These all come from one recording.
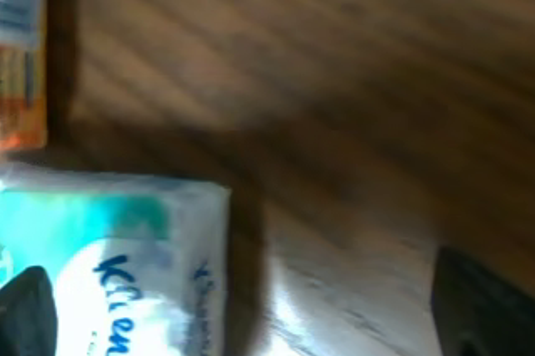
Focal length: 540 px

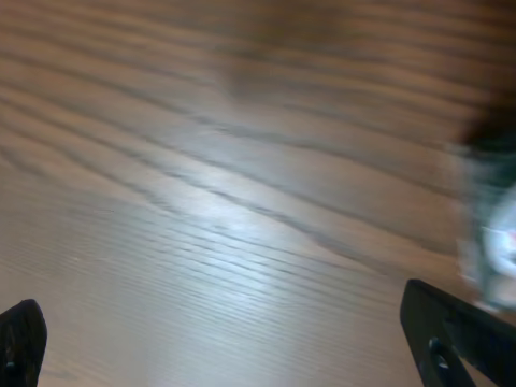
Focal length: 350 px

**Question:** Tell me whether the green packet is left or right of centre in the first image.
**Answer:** Left

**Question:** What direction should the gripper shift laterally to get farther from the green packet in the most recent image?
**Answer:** Left

